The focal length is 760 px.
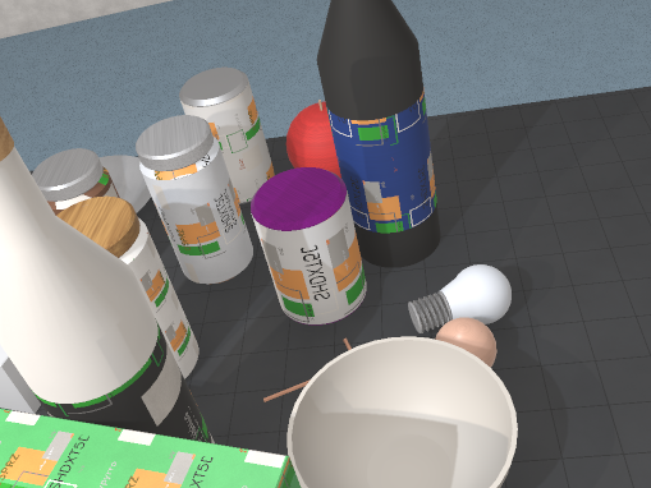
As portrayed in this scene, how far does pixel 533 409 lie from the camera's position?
52.3cm

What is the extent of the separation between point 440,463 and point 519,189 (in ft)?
0.966

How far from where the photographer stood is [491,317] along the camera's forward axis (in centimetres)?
56.5

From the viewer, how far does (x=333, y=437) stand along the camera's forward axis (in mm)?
513

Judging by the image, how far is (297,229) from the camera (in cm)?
54.6

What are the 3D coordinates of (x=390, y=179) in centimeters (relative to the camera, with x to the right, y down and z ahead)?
(5.1, -5.0, 59.0)

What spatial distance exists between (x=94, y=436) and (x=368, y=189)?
29.1 cm

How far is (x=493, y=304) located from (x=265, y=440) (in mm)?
191

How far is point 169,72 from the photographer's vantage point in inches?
108.55

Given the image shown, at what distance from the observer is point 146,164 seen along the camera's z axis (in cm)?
59.8

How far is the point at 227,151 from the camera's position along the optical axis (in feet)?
2.342

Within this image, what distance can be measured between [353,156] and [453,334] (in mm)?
156

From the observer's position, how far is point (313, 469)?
1.595ft

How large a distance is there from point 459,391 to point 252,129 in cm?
33.1

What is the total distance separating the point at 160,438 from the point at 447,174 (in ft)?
1.421

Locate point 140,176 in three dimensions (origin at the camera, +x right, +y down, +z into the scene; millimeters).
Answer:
(-197, -71, 810)

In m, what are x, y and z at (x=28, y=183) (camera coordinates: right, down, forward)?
(-0.138, -0.028, 0.353)

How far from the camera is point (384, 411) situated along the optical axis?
53.0cm
